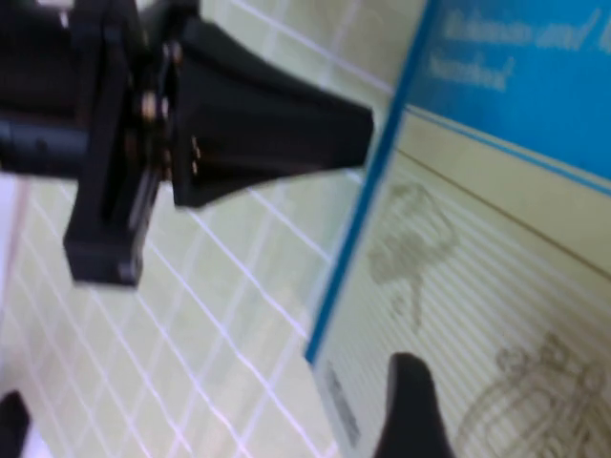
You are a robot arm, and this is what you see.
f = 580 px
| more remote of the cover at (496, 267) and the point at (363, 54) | The point at (363, 54) |
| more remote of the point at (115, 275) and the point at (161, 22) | The point at (161, 22) |
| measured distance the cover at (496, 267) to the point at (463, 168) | 0.04 metres |
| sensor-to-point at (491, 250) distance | 0.20 metres |
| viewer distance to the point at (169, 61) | 0.20 metres |
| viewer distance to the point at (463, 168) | 0.21 metres |
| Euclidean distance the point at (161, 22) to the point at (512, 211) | 0.14 metres |
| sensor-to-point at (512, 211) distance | 0.20 metres |
